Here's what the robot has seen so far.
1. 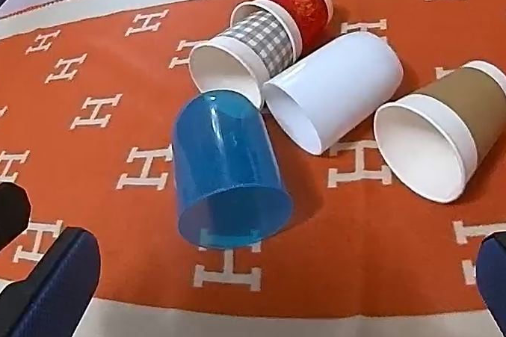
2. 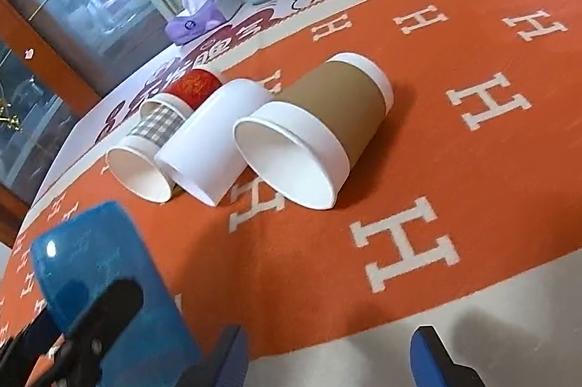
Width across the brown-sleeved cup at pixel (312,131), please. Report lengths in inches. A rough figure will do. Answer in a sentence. I'd put it at 2 inches.
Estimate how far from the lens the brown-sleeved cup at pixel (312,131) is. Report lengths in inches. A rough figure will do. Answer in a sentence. Its depth is about 7 inches.
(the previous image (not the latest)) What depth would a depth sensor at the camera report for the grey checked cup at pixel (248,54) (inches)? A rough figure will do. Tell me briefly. Depth: 13 inches.
